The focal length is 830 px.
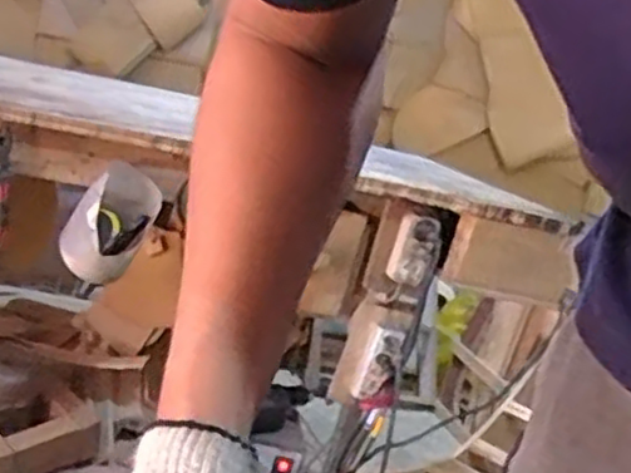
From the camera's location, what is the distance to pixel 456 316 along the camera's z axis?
247.2 centimetres

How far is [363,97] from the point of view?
43.4 cm

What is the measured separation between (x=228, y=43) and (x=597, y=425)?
11.33 inches

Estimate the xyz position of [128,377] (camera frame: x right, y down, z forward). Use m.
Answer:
(-0.334, 0.251, 1.436)

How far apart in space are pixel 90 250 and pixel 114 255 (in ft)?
0.122

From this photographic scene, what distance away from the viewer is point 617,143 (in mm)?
265

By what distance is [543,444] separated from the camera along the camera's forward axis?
0.520 meters

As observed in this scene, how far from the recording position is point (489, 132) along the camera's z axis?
268.2 cm

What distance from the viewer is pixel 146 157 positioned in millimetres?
1142

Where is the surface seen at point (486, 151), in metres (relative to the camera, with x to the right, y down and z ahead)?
(0.489, -0.248, 2.702)

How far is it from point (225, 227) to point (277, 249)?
0.083ft

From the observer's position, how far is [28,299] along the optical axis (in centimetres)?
188.2

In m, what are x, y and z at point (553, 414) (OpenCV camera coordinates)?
(0.135, 0.106, 0.516)

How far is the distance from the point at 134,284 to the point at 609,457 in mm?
1118

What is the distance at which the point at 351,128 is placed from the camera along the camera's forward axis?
1.393 feet

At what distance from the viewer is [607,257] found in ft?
1.652
